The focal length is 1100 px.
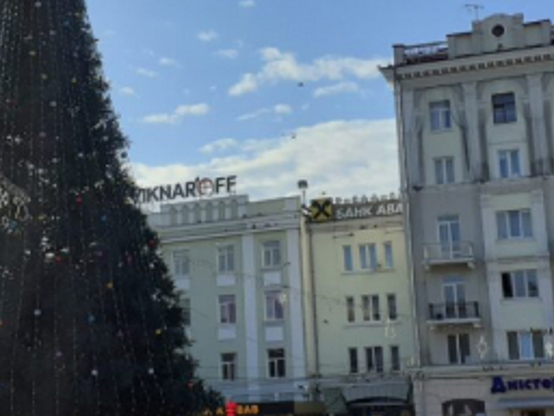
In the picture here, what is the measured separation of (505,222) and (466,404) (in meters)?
8.27

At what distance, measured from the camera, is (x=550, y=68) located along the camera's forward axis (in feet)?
163

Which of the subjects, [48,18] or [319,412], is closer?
[48,18]

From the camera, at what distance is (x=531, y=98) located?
49920mm

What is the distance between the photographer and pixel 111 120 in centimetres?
2537

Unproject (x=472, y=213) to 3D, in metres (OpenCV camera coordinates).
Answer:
(8.92, 0.23, 50.41)

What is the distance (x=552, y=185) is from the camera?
49.3 m

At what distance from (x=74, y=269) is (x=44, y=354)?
1.86m

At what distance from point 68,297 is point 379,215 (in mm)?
34344

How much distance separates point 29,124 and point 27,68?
127 cm

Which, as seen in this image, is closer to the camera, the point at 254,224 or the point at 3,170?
the point at 3,170

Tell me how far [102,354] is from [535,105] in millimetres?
31760

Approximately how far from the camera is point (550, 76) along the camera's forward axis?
4976 cm

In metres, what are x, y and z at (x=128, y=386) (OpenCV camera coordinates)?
(-3.13, 3.76, 23.44)

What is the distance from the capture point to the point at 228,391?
56.2 meters

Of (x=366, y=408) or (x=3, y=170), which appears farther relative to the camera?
(x=366, y=408)

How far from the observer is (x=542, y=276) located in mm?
49047

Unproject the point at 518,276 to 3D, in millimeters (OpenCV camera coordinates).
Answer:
(10772, 3026, 49570)

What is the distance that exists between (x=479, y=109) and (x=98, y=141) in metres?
29.2

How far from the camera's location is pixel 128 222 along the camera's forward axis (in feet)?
81.6

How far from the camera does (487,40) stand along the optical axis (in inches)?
2001
